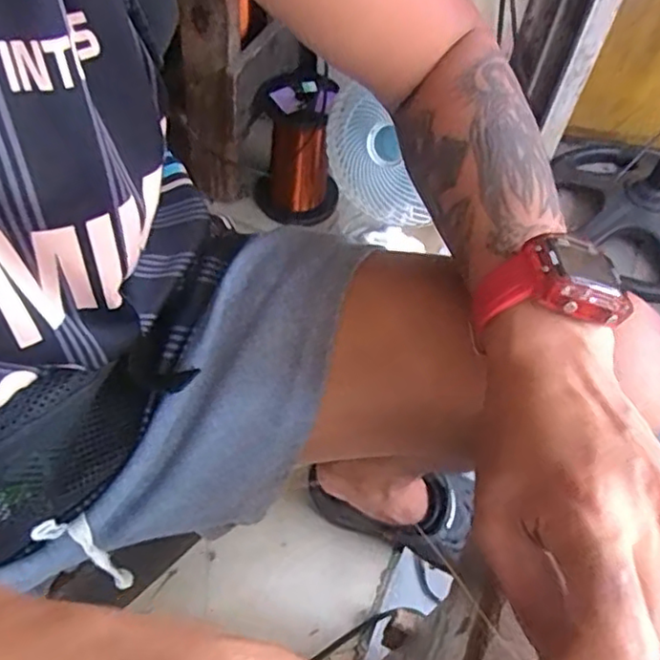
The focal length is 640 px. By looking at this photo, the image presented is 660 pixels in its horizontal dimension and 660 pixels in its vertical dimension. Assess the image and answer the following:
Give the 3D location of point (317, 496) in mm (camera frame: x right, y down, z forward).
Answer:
(-15, 196, 754)

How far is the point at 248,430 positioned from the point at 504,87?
0.846ft

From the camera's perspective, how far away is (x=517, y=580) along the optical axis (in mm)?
226

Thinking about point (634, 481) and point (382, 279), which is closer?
point (634, 481)

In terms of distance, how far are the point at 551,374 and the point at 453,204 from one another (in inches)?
4.76

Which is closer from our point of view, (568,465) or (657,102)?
(568,465)

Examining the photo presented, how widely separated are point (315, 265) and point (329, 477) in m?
0.37

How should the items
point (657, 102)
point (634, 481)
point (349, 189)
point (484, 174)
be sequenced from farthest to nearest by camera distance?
point (657, 102) → point (349, 189) → point (484, 174) → point (634, 481)

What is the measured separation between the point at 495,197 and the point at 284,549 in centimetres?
55.3

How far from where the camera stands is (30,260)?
28.7cm

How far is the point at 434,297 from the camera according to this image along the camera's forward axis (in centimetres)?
35.7

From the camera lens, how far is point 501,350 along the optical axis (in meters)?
0.28

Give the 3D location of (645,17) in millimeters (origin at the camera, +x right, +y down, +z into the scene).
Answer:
(658, -652, 1329)

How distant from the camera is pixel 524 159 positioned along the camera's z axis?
1.090ft

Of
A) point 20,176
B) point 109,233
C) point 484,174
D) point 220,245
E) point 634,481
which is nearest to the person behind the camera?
point 634,481

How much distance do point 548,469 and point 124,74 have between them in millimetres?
225

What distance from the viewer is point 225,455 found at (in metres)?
0.42

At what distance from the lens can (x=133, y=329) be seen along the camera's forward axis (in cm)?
35.6

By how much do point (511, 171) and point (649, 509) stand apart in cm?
18.6

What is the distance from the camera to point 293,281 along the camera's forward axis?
15.93 inches

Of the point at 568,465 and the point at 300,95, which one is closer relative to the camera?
the point at 568,465

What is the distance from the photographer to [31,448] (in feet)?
1.12

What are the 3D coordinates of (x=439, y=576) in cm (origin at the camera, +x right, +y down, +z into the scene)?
(15.4, 34.5, 89.4)
